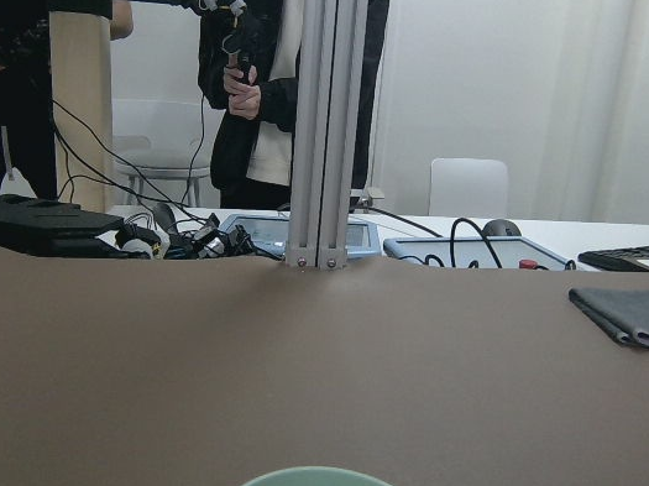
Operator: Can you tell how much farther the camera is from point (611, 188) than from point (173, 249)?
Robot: Depth difference is 1.50 meters.
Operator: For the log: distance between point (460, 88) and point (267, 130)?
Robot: 1.39 meters or so.
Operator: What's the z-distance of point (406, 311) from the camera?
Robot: It's about 0.55 meters away.
